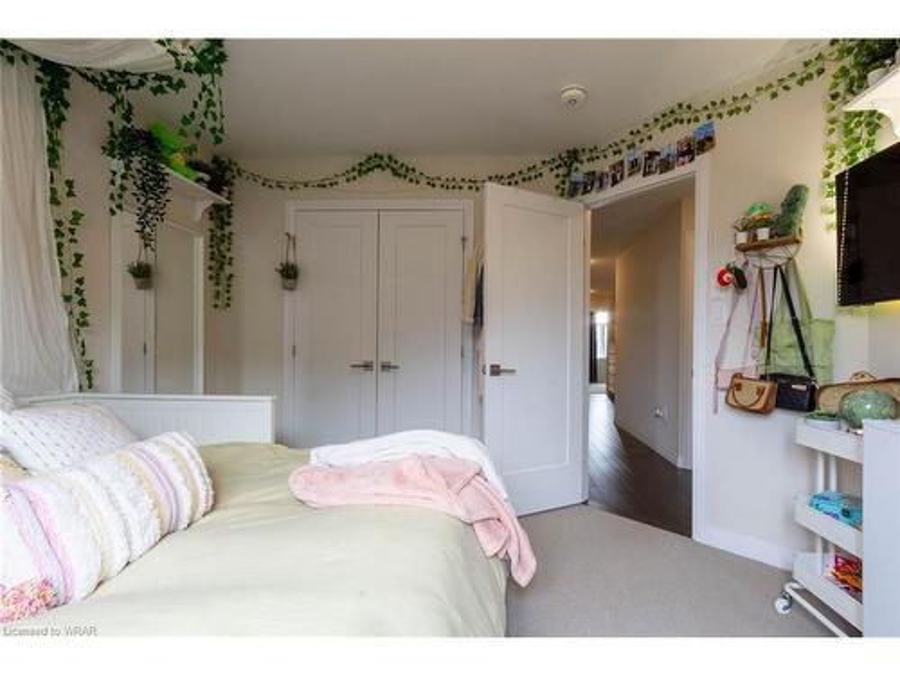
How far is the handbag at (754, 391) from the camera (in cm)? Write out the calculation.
Endpoints: (726, 389), (775, 399)
True size ~ 23.4 cm
Size in pixels = sqrt((775 - 726)**2 + (399 - 389)**2) = 50 px
Focal length ~ 430 px
Depth = focal length * true size / size in pixels = 430 * 23.4 / 50 = 201.2 cm
